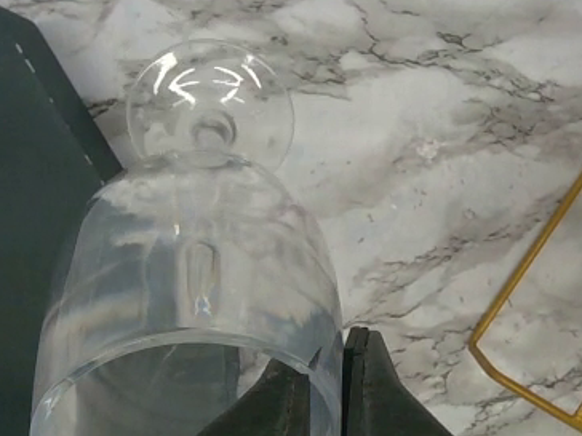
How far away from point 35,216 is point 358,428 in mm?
249

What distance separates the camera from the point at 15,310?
30.4 cm

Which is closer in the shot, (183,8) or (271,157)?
(271,157)

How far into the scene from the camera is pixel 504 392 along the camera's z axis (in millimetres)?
343

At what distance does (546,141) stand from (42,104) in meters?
0.249

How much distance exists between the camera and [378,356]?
0.393ft

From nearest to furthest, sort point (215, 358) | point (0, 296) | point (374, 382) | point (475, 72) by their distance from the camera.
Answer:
point (374, 382)
point (215, 358)
point (0, 296)
point (475, 72)

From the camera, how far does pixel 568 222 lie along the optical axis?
1.091 ft

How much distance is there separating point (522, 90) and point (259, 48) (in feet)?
0.457

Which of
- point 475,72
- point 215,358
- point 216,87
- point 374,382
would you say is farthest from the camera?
point 475,72

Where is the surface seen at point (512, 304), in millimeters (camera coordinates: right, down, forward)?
(124, 48, 338)

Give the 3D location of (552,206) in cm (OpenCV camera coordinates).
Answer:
(14.4, -0.6, 33.2)

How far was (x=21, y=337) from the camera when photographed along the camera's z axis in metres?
0.305

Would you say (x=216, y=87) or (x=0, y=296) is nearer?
(x=216, y=87)

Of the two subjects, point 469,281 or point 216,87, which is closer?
point 216,87

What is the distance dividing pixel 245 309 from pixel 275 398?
0.021 m

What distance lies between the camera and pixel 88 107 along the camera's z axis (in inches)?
13.30

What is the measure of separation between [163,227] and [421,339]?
24.4 centimetres

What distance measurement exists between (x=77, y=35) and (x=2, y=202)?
0.094m

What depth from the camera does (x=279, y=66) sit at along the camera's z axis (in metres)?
0.332

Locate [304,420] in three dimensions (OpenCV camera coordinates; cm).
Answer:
(0.2, 3.2, 9.6)

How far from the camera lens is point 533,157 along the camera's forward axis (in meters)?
0.330

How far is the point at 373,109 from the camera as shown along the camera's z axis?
0.331 metres
